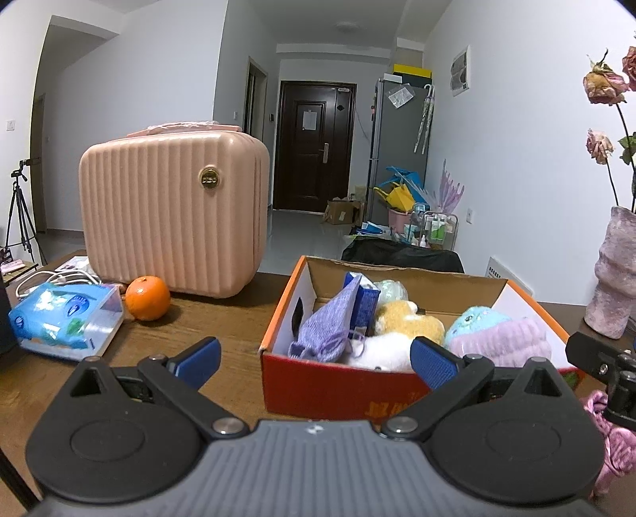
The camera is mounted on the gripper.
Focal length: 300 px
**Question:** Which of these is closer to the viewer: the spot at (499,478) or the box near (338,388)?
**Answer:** the spot at (499,478)

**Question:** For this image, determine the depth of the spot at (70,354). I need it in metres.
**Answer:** roughly 0.231 m

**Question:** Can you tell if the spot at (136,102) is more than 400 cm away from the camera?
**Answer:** no

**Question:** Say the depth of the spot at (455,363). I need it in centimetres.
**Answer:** roughly 9.8 cm

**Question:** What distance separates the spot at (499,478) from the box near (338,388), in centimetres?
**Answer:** roughly 18.6 cm

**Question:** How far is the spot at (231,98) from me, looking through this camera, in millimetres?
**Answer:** roughly 2561 mm

